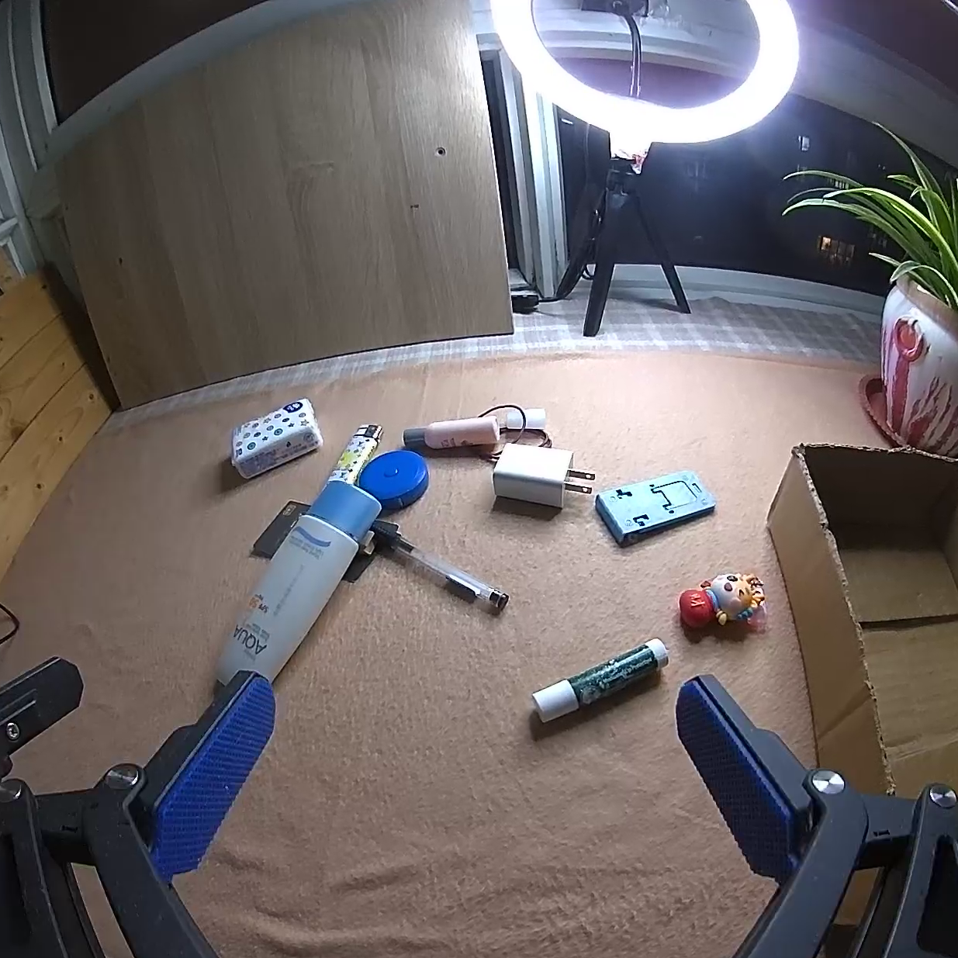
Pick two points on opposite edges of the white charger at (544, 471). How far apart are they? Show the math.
Actual size ≈ 3.8 cm
Opposite edges: (538, 503), (549, 448)
Apparent size = √((549 − 538)² + (503 − 448)²) = 56 px
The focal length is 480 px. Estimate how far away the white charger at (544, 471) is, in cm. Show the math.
Distance = focal length × actual size ÷ apparent size = 480 × 3.8 ÷ 56 = 32.6 cm
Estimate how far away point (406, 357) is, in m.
0.474
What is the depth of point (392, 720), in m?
0.233
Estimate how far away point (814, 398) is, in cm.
35.5
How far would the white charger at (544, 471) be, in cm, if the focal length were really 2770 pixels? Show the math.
Distance = focal length × actual size ÷ apparent size = 2770 × 3.8 ÷ 56 = 188.0 cm
